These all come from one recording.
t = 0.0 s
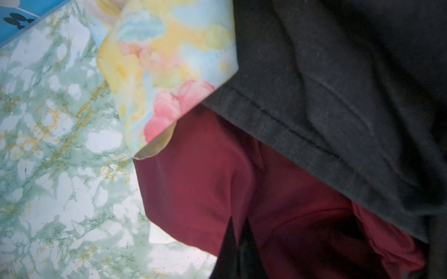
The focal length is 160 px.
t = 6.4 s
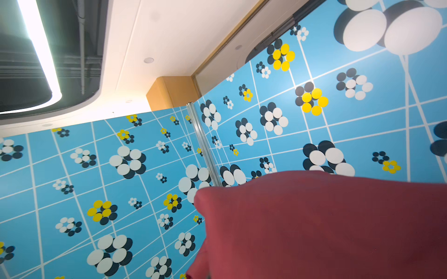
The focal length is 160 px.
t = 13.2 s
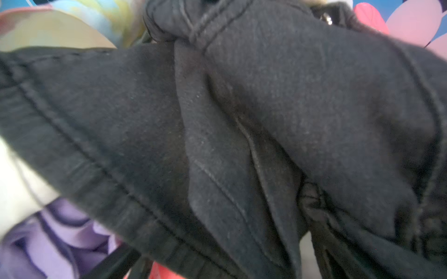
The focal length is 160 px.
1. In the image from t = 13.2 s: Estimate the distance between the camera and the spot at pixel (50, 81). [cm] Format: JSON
{"result_cm": 6}
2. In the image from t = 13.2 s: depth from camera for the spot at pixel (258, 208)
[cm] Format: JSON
{"result_cm": 7}
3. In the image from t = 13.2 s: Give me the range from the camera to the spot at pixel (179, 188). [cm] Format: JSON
{"result_cm": 7}
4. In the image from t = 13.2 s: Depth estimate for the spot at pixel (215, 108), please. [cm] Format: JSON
{"result_cm": 7}
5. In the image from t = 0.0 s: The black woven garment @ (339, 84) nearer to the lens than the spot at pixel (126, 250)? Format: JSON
{"result": true}
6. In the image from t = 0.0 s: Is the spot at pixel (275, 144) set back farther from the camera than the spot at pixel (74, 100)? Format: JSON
{"result": false}
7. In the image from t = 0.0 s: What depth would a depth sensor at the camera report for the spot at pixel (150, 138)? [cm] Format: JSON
{"result_cm": 7}
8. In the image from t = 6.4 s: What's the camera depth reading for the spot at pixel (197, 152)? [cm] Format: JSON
{"result_cm": 100}
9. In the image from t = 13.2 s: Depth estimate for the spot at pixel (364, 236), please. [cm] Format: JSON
{"result_cm": 6}
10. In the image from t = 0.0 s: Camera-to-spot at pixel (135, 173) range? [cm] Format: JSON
{"result_cm": 26}
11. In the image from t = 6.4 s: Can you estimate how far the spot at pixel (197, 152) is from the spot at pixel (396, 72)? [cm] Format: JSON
{"result_cm": 92}
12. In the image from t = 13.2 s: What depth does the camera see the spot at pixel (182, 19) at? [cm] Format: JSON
{"result_cm": 7}
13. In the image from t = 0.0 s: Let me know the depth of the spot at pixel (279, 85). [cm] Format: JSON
{"result_cm": 7}
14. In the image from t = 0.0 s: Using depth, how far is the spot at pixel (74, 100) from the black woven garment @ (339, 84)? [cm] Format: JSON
{"result_cm": 40}
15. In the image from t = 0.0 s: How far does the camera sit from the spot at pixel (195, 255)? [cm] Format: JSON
{"result_cm": 24}
